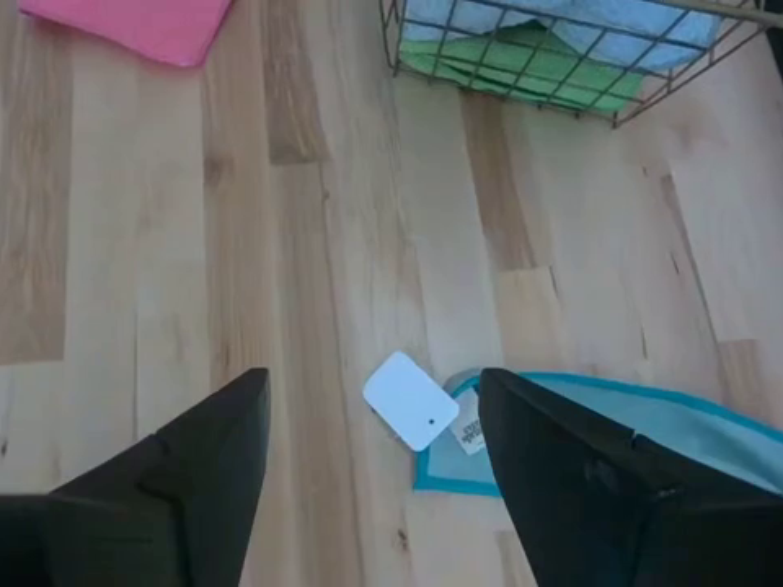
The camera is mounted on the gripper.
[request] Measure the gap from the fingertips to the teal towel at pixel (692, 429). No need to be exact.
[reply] 27 centimetres
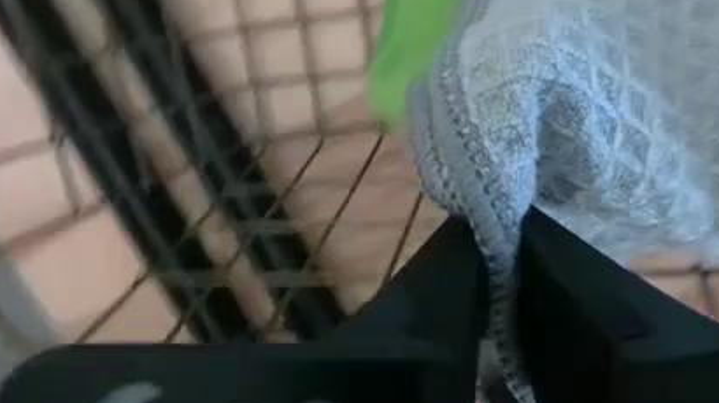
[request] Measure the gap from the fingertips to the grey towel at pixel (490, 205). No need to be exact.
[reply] 2 centimetres
